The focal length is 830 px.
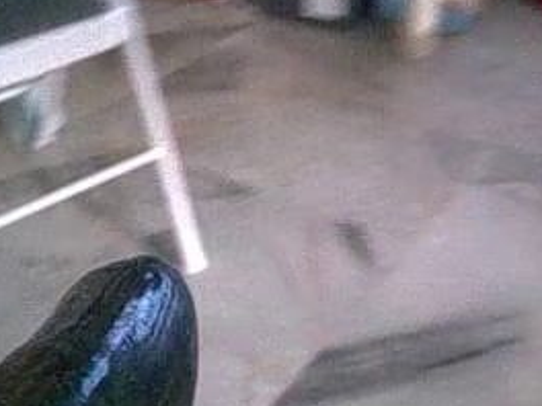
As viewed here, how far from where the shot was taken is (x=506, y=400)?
0.991 m

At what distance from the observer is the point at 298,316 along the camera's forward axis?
3.676ft

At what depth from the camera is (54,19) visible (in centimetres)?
93.8

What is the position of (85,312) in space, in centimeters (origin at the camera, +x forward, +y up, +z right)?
(8.4, -1.1, -1.8)

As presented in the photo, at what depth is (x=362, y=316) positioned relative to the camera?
1.116 metres

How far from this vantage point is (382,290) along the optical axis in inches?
45.39

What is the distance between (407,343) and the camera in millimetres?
1075

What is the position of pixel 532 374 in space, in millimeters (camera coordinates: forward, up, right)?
(1024, -219, 334)

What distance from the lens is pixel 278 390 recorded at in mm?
1024

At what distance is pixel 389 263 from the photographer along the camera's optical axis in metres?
1.197

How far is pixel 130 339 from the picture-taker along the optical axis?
8.3 centimetres

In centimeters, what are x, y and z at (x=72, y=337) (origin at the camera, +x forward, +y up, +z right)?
(8.0, -1.3, -1.8)
